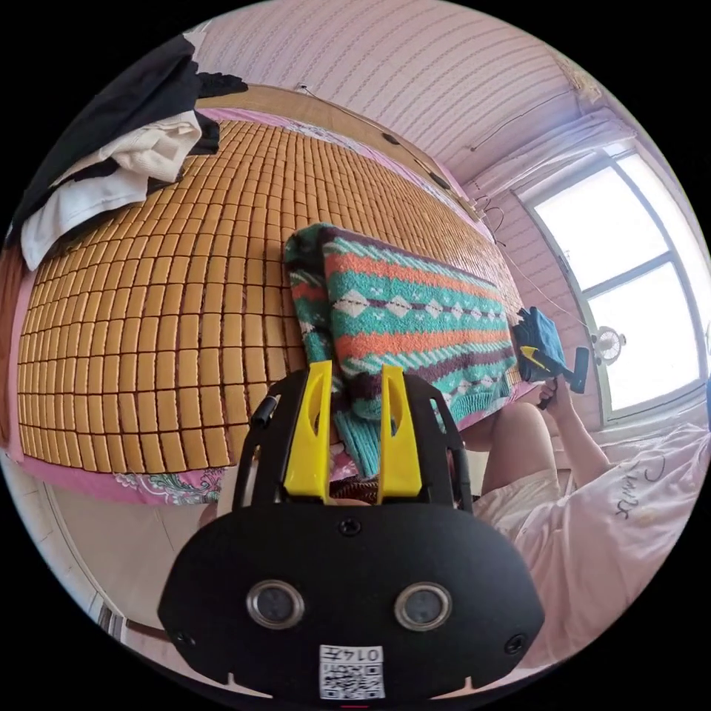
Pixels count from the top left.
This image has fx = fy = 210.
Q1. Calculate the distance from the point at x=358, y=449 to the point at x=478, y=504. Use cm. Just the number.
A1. 36.0

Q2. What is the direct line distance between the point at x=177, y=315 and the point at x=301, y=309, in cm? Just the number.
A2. 14.9

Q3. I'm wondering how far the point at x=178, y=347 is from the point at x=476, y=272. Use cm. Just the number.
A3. 92.0

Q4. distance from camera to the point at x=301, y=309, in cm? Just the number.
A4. 23.8

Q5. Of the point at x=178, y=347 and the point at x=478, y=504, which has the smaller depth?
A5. point at x=178, y=347

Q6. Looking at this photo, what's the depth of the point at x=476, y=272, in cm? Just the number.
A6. 70.6

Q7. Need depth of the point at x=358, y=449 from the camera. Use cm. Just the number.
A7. 22.9

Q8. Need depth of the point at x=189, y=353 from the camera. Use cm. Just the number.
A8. 17.8

